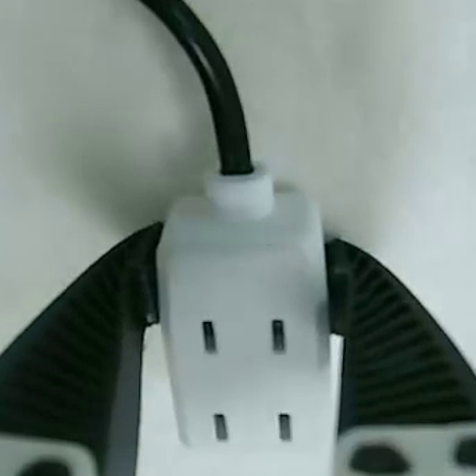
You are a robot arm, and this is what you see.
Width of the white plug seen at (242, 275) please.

The width across the white plug seen at (242, 275) works out to 32 mm.

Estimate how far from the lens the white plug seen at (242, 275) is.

The white plug seen at (242, 275) is at a depth of 118 mm.

